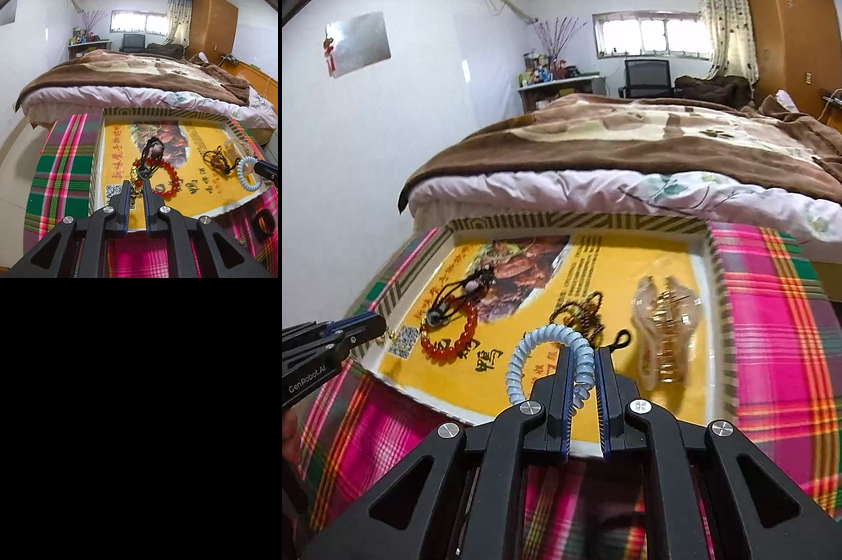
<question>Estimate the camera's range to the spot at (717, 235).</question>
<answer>The camera is 273 millimeters from the spot at (717, 235).</answer>
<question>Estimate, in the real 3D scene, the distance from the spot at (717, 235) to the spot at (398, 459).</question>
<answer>roughly 399 millimeters</answer>
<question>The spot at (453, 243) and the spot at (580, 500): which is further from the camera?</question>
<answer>The spot at (453, 243), by depth.</answer>
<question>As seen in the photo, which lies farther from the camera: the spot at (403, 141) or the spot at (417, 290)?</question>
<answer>the spot at (403, 141)</answer>
